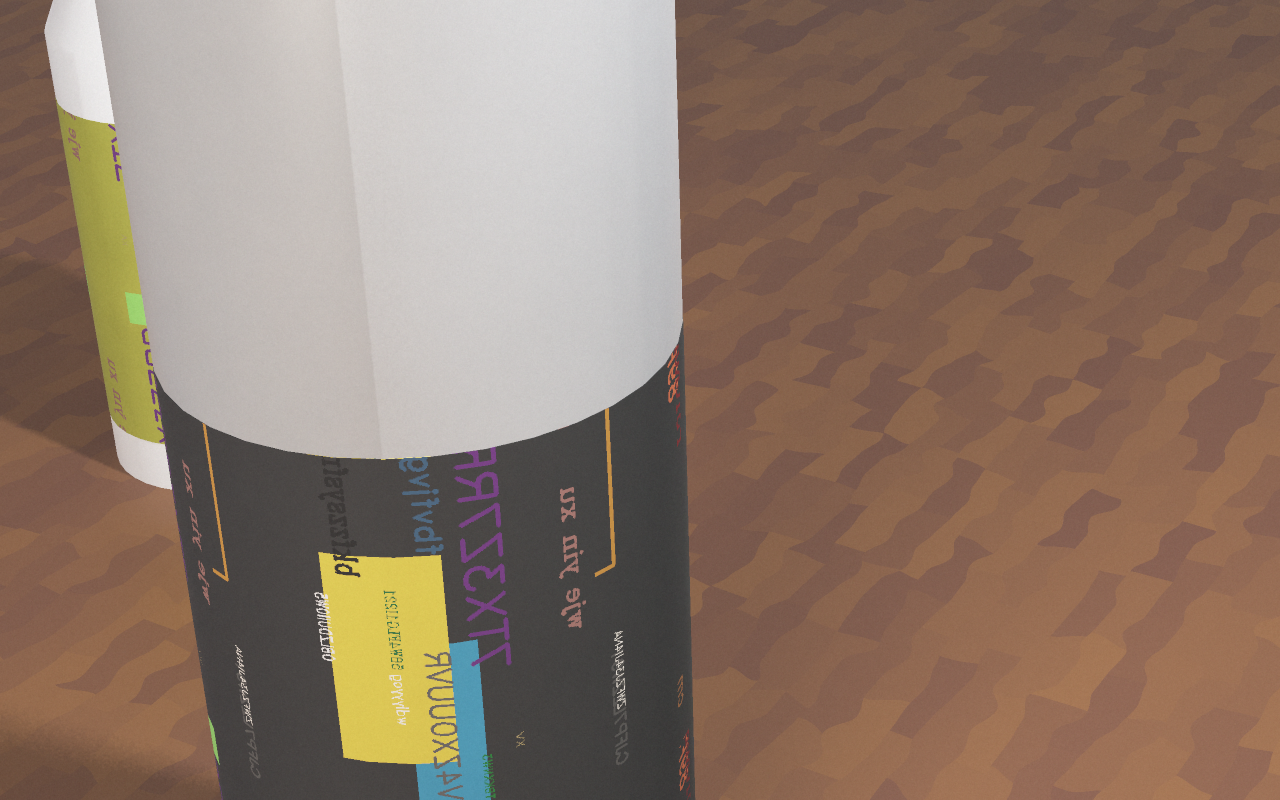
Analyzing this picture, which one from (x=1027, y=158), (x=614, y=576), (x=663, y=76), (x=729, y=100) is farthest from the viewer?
(x=729, y=100)

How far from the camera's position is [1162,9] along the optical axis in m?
0.95

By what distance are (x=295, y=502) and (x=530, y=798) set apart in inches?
2.65

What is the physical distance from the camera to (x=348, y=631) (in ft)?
1.11

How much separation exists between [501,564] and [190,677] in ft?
0.75

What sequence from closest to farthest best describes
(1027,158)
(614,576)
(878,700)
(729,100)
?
(614,576) → (878,700) → (1027,158) → (729,100)

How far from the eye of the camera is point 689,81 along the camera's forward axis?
0.89 metres

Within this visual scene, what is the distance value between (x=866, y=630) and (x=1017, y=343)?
16.5 centimetres

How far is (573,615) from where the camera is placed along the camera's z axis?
347 mm

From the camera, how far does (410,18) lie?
0.29 meters

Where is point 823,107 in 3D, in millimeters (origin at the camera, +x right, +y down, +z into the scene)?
(73, -116, 863)

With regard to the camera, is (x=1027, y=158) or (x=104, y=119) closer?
(x=104, y=119)

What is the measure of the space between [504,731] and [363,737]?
0.02 m

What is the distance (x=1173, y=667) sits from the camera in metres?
0.53

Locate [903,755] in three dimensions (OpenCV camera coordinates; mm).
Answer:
(61, 83, 504)

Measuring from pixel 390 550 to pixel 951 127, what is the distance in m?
0.55

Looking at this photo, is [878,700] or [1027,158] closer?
[878,700]

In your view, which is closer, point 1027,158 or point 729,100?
point 1027,158

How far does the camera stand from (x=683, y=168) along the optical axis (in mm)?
813

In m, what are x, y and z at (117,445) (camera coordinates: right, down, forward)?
(-0.152, 0.013, 0.630)

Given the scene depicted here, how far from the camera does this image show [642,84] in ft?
1.05

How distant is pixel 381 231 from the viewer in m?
0.31

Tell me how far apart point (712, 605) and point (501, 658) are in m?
0.22
